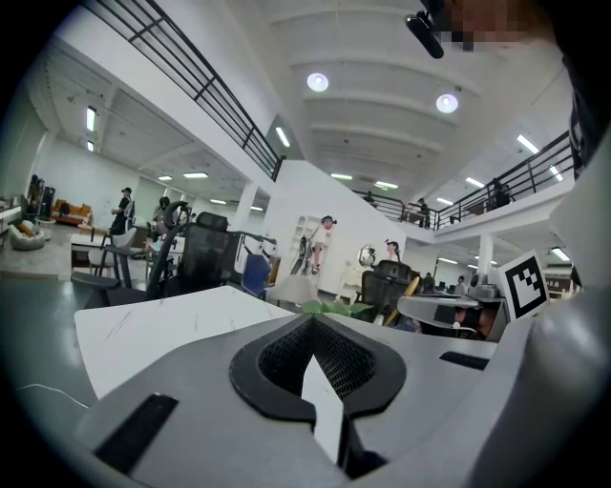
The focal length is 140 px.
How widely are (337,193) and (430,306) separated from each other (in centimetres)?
381.9

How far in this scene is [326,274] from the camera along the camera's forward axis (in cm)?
345.8

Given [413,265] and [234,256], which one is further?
[413,265]

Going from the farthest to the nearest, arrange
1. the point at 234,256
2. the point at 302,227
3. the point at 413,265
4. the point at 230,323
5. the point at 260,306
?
the point at 413,265
the point at 302,227
the point at 234,256
the point at 260,306
the point at 230,323

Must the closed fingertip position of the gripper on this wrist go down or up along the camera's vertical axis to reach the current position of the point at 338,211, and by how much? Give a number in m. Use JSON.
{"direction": "up", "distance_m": 0.866}

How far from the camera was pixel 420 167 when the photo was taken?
4966 mm

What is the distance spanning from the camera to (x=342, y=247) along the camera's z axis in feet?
11.345

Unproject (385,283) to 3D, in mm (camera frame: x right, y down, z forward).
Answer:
(660, 349, 1129)

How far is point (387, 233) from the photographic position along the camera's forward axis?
3.326 m

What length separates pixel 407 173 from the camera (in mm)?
5681

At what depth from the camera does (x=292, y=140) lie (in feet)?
15.184

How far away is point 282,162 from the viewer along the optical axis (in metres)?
4.150

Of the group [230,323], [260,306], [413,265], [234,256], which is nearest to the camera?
[230,323]

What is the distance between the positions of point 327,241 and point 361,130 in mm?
4629

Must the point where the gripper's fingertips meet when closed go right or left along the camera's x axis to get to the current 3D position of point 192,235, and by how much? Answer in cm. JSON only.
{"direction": "left", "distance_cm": 114.0}

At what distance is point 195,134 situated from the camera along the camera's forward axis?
155.1 cm

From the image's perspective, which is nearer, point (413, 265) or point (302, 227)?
point (302, 227)

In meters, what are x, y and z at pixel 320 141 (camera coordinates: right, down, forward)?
(0.537, -4.510, 5.613)

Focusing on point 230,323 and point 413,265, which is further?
point 413,265

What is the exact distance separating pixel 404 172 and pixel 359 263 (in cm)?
557.0

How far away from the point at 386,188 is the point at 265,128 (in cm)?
677.4

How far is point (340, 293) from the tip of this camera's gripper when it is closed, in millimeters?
3359

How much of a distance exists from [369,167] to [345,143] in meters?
1.774

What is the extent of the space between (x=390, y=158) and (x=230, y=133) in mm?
6140

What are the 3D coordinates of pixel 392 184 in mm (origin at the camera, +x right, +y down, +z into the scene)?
(4486, -3117, 6712)

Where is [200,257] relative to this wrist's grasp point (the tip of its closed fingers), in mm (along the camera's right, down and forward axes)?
(-1075, 94, 1119)

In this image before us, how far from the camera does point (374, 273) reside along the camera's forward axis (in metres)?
1.186
